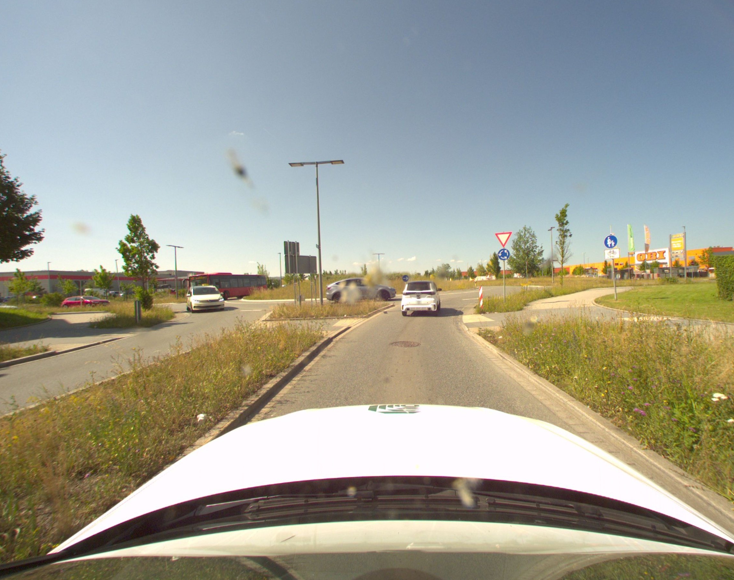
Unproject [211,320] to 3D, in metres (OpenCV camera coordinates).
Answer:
(-7.07, 1.40, 14.94)

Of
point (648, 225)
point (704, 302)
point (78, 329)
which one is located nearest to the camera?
point (704, 302)

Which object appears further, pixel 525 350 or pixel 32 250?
pixel 32 250

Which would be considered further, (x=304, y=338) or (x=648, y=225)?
(x=648, y=225)

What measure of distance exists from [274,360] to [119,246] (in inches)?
809

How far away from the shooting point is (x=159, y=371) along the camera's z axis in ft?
14.8

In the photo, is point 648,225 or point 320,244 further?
point 648,225

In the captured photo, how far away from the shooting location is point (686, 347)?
122 inches

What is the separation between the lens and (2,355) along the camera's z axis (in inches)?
328

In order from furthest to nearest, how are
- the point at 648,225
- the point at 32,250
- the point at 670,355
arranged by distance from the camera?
1. the point at 648,225
2. the point at 32,250
3. the point at 670,355

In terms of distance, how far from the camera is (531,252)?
2359 inches

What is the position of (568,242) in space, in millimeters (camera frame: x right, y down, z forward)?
(14807, -3445, 21793)

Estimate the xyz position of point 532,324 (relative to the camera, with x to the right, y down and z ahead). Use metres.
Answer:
(3.48, 0.71, 6.31)

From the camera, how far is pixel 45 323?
16.4 metres

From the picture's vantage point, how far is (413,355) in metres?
6.35

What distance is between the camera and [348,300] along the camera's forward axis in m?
16.6

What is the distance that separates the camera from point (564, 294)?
61.9 ft

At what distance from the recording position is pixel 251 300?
2911cm

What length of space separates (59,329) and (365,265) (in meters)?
25.1

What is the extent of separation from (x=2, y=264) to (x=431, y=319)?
63.0ft

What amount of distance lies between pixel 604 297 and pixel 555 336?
495 inches

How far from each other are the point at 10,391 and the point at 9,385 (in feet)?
2.34

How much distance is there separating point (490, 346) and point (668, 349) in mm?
3137
